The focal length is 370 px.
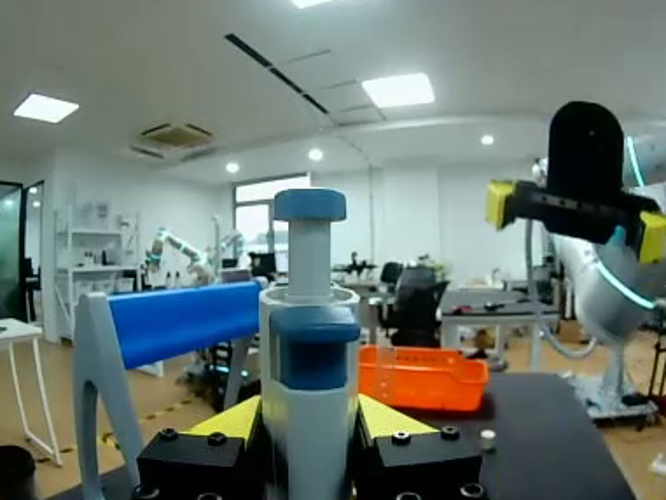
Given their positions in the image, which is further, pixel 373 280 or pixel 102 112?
pixel 373 280

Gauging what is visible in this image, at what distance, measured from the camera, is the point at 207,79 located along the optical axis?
9.410ft

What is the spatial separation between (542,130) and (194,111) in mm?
4026

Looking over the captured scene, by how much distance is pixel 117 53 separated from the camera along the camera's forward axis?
7.109 ft

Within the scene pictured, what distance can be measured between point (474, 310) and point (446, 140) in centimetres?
318.6

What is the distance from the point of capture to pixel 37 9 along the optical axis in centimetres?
137.1

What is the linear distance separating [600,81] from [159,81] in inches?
158.49

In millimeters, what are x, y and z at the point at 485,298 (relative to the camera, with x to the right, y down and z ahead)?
(1113, 342, 2541)

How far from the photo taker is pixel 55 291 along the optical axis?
12.150 feet

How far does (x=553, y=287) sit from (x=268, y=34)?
4.50m

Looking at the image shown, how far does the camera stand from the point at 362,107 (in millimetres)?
3743

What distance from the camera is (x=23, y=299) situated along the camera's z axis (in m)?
4.15

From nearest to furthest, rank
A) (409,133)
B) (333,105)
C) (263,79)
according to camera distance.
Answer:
1. (263,79)
2. (333,105)
3. (409,133)

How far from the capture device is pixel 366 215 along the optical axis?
224.75 inches

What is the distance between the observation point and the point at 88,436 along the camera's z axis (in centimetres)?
28.0

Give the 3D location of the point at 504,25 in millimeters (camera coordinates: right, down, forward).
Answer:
(1242, -1596, 2087)

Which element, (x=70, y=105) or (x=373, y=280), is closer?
(x=70, y=105)

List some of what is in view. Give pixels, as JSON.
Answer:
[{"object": "pipette", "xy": [310, 488]}]
